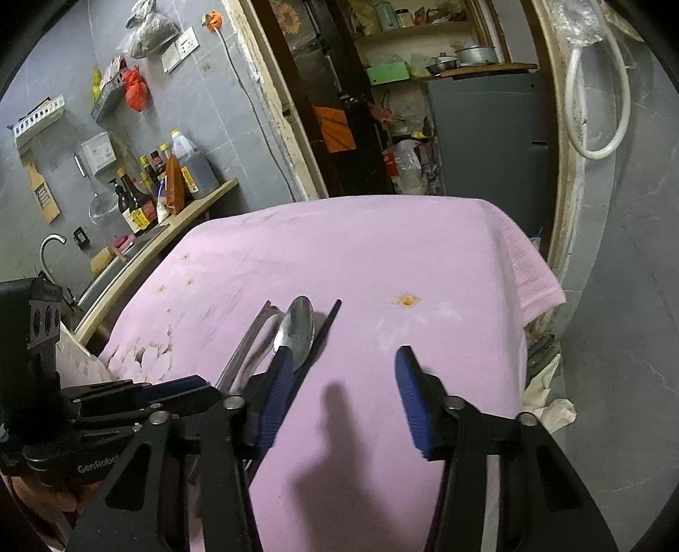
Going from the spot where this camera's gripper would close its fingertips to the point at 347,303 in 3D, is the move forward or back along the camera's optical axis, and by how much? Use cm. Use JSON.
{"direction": "forward", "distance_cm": 5.8}

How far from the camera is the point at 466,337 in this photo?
5.40 inches

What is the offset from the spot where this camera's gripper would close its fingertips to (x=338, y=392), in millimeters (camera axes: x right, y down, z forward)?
(-3, 23, 9)

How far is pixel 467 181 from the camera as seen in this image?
2.691ft

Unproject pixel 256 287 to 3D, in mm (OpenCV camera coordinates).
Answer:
(-79, 1, 234)

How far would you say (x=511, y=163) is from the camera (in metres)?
0.708

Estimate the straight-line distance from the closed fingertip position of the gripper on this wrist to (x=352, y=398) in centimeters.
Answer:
2.5

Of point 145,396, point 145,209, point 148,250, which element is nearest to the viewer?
point 145,396

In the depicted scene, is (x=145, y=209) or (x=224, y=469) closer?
(x=224, y=469)

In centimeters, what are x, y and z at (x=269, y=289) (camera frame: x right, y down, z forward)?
(-6.5, 0.2, 22.6)

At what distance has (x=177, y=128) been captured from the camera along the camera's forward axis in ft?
2.033

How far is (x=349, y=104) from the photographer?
1099 millimetres

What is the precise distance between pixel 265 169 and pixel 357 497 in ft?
2.480

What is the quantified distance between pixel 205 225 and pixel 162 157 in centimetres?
61.9

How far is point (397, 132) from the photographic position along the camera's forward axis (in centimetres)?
151.3

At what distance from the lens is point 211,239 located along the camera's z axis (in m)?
0.345

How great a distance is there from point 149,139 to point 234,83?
48.7cm

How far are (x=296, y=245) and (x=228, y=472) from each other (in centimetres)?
23.2

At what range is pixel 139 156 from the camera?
2.427 ft

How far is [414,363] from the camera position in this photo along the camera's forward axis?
0.103m

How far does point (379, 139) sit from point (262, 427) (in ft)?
4.897

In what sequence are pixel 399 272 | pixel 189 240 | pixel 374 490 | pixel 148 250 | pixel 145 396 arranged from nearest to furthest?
pixel 374 490 < pixel 145 396 < pixel 399 272 < pixel 189 240 < pixel 148 250

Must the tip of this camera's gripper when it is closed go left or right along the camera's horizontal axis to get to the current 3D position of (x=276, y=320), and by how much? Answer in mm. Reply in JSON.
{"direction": "left", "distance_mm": 51}

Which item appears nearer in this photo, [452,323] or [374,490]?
[374,490]

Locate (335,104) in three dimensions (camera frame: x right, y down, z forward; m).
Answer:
(-0.034, -0.957, 1.128)

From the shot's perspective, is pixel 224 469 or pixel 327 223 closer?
pixel 224 469

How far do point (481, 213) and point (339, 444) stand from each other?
220 millimetres
